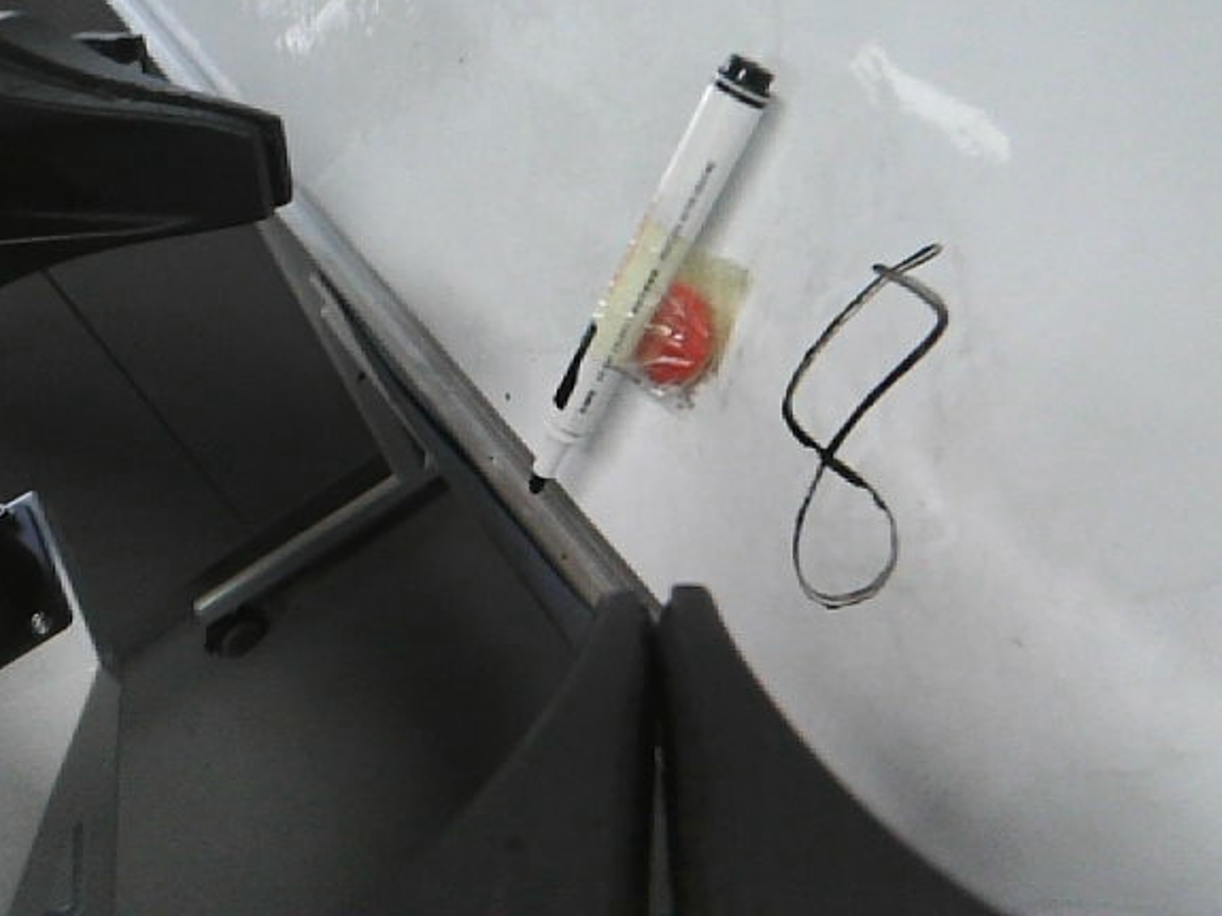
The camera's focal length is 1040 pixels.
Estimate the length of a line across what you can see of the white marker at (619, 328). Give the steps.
Actual span ≈ 13.9 cm
Edge pixels: (539, 489), (753, 62)
Span in the image = sqrt((753 - 539)^2 + (489 - 62)^2) = 478 px
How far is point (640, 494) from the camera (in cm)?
31.2
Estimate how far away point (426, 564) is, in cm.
139.9
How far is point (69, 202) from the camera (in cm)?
22.7
